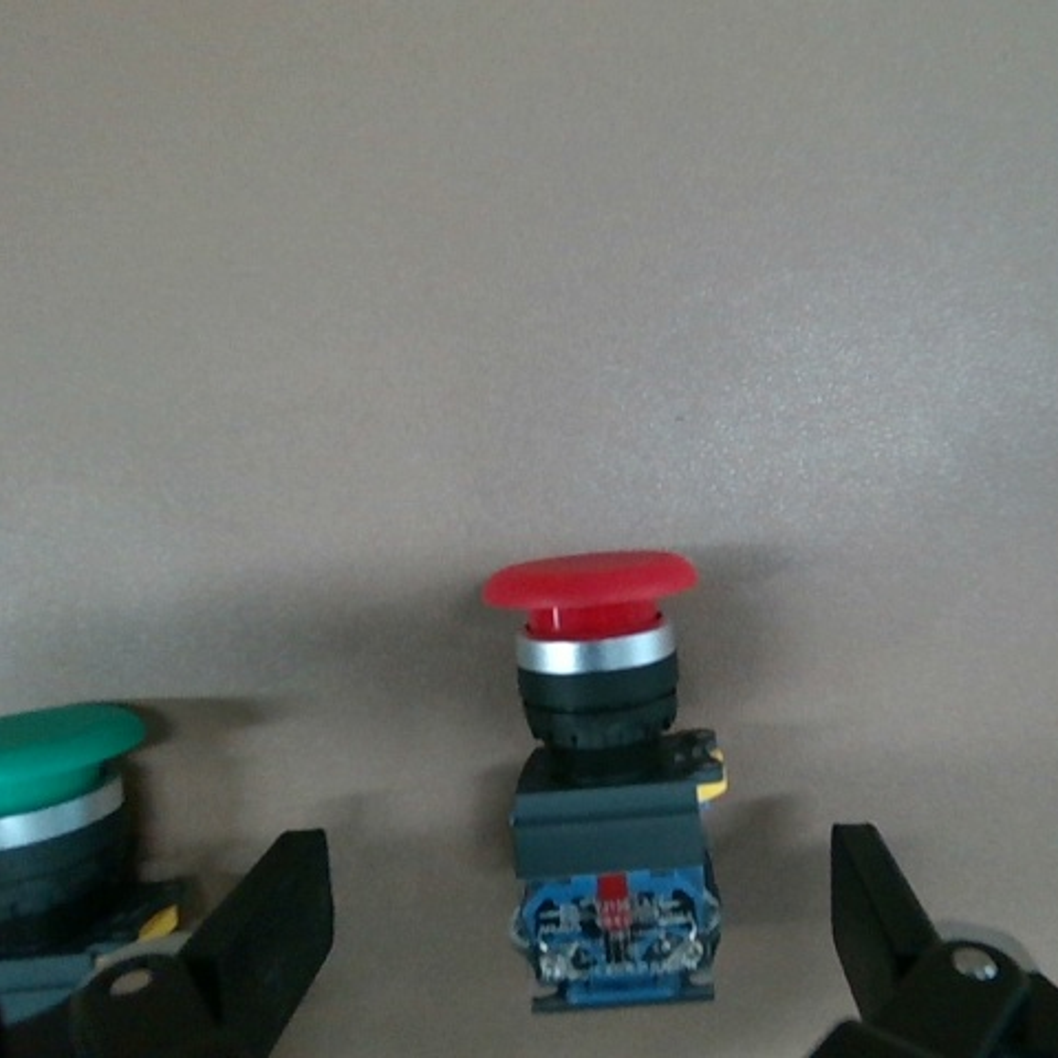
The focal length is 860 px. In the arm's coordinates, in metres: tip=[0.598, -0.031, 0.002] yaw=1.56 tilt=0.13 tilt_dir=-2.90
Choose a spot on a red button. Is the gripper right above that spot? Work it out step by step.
Red button: at (589, 662)
Spot straight below the gripper: (581, 843)
Offset right in the image ≈ 0.004 m
Offset up in the image ≈ 0.037 m
Image right, in the arm's axes = (cos(yaw), sin(yaw)) = (cos(1.56), sin(1.56)) = (0.011, 1.000)
Image up, in the arm's axes = (-sin(yaw), cos(yaw)) = (-1.000, 0.011)
Move = offset right × image right + offset up × image up = 0.004 × (0.011, 1.000) + 0.037 × (-1.000, 0.011) = (-0.037, 0.004) m
Goal = tip + move = (0.598, -0.031) + (-0.037, 0.004) = (0.561, -0.027) m
Length of the move = √((-0.037)² + 0.004²) = 0.037 m
Lined up (within 0.02 m)? 0.037 ≥ 0.02, so no
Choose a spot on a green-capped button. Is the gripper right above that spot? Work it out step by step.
Green-capped button: at (27, 761)
Spot straight below the gripper: (581, 843)
Offset right in the image ≈ -0.097 m
Offset up in the image ≈ 0.020 m
Image right, in the arm's axes = (cos(yaw), sin(yaw)) = (cos(1.56), sin(1.56)) = (0.011, 1.000)
Image up, in the arm's axes = (-sin(yaw), cos(yaw)) = (-1.000, 0.011)
Move = offset right × image right + offset up × image up = -0.097 × (0.011, 1.000) + 0.020 × (-1.000, 0.011) = (-0.021, -0.097) m
Goal = tip + move = (0.598, -0.031) + (-0.021, -0.097) = (0.577, -0.128) m
Length of the move = √((-0.021)² + (-0.097)²) = 0.099 m
Lined up (within 0.02 m)? 0.099 ≥ 0.02, so no
